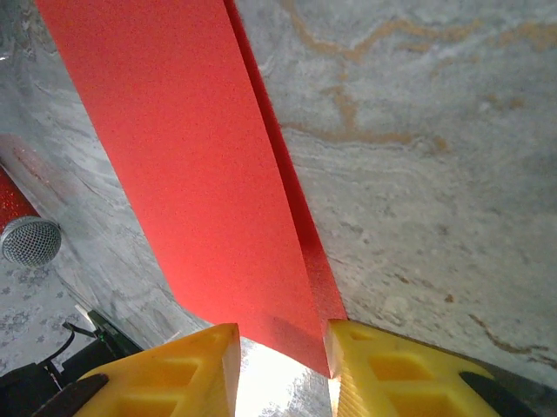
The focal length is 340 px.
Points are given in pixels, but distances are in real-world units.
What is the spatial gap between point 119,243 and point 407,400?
201 millimetres

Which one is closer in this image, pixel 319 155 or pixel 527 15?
pixel 527 15

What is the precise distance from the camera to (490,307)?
0.197ft

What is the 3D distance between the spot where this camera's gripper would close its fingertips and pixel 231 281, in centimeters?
3.9

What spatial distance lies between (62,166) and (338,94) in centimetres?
22.4

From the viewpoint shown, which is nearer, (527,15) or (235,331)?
(527,15)

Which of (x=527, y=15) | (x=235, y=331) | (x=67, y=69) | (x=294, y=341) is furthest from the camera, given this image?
(x=67, y=69)

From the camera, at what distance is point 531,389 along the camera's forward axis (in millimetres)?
62

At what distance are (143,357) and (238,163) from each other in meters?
0.05

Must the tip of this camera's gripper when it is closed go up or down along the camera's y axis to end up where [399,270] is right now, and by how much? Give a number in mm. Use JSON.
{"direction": "up", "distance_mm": 23}

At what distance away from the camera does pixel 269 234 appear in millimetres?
95

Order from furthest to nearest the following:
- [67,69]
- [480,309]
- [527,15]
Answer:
[67,69]
[480,309]
[527,15]

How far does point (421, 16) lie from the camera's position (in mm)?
46

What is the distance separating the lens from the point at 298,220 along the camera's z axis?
8.4cm

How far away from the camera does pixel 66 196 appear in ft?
0.85

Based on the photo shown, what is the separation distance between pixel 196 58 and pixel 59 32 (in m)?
0.08

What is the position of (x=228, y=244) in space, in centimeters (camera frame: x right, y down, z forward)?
(-1.7, 1.2, 11.4)

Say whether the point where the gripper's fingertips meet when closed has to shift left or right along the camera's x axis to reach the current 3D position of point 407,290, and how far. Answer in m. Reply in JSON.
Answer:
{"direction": "right", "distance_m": 0.026}

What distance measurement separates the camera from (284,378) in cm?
13.8

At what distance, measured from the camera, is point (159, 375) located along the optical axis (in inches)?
2.81

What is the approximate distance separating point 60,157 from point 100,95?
0.11m

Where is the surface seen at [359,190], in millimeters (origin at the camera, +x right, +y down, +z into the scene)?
(16, -4, 68)

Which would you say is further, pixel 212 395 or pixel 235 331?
pixel 235 331

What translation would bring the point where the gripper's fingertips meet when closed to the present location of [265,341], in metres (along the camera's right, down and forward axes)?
(-0.007, 0.016, 0.038)

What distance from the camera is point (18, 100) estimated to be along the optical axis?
0.712 ft

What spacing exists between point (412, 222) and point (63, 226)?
35.7 centimetres

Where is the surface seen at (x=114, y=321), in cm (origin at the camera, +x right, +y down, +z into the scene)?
(-20.3, 13.8, 41.4)
